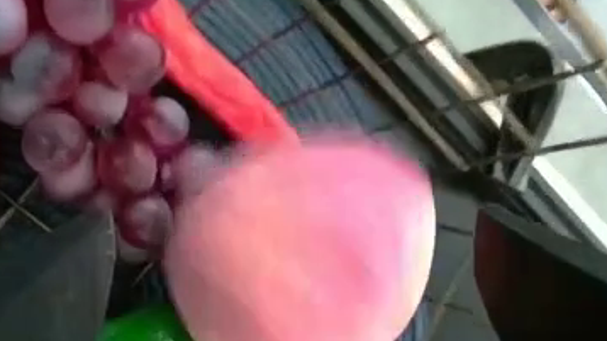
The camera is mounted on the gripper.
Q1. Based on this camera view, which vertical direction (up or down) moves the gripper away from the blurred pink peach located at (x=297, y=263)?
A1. up

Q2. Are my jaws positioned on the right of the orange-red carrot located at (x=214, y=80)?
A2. yes

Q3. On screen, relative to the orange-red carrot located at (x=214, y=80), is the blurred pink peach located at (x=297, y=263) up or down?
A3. down

